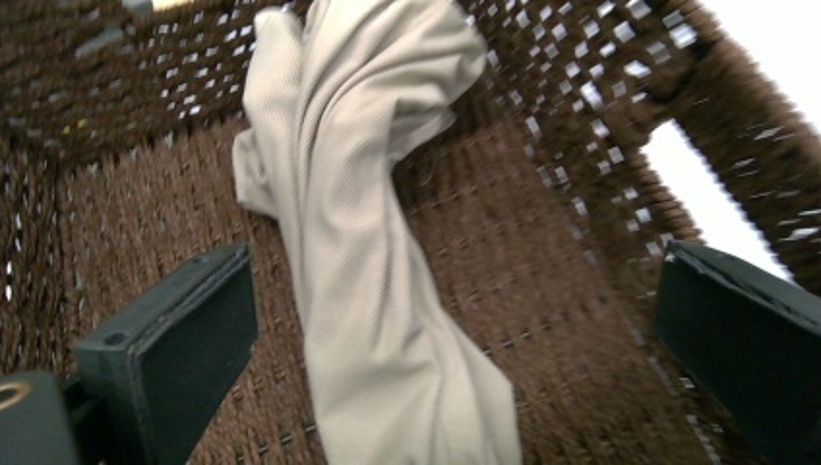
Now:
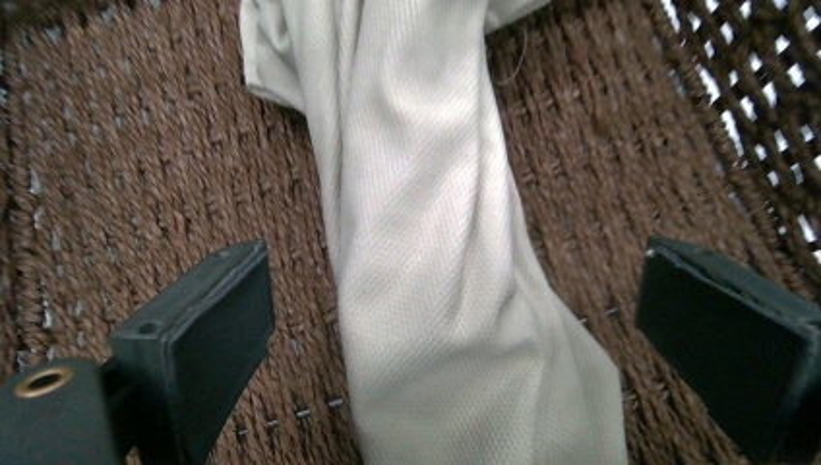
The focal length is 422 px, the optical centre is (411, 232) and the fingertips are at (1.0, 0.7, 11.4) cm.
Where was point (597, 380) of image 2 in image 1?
[491, 391]
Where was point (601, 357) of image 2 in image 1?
[495, 375]
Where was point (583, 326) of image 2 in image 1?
[485, 354]
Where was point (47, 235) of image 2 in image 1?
[88, 320]
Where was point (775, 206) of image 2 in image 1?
[611, 258]
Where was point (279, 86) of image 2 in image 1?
[261, 202]
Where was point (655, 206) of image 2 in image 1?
[532, 264]
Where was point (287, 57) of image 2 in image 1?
[266, 187]
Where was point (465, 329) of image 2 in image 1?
[383, 355]
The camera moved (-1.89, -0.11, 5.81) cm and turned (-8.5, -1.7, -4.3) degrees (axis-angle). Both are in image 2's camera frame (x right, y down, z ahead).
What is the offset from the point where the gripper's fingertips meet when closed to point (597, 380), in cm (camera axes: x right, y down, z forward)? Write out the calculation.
In image 1: (491, 391)
Lens distortion: small
Corrected for the turn = (491, 391) rotated by (8.5, 1.7, 4.3) degrees = (491, 329)
Shift in x = 491 - 597 = -106 px
Pixels from centre = 491 - 411 = 80 px
Depth = (focal length · move right - pixels from centre · move ahead) / shift = (422 · (-1.89) - 80 · 5.81) / (-106) = (-797.58 - 464.8) / (-106) = -1262.38 / (-106) = 11.9 cm
Right of the camera = (x - centre x) · depth / focal length = (597 - 411) · 11.9 / 422 = 5.2 cm
Down from the camera = (y - centre y) · depth / focal length = (380 - 232) · 11.9 / 422 = 4.2 cm
From the fingertips = (right, down, depth) - fingertips = (5.2, 4.2, 11.9) - (1.0, 0.7, 11.4) = (4.2, 3.5, 0.5) cm
Would the fingertips close on that exact spot? no
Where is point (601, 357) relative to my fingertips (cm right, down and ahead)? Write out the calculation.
In image 1: (495, 375)
Lens distortion: small
Corrected for the turn = (495, 375) rotated by (8.5, 1.7, 4.3) degrees = (496, 315)
Shift in x = 496 - 601 = -105 px
Pixels from centre = 496 - 411 = 85 px
Depth = (focal length · move right - pixels from centre · move ahead) / shift = (422 · (-1.89) - 85 · 5.81) / (-105) = (-797.58 - 493.85) / (-105) = -1291.43 / (-105) = 12.3 cm
Right of the camera = (x - centre x) · depth / focal length = (601 - 411) · 12.3 / 422 = 5.5 cm
Down from the camera = (y - centre y) · depth / focal length = (357 - 232) · 12.3 / 422 = 3.6 cm
From the fingertips = (right, down, depth) - fingertips = (5.5, 3.6, 12.3) - (1.0, 0.7, 11.4) = (4.5, 2.9, 0.9) cm
Would the fingertips close on that exact spot? no
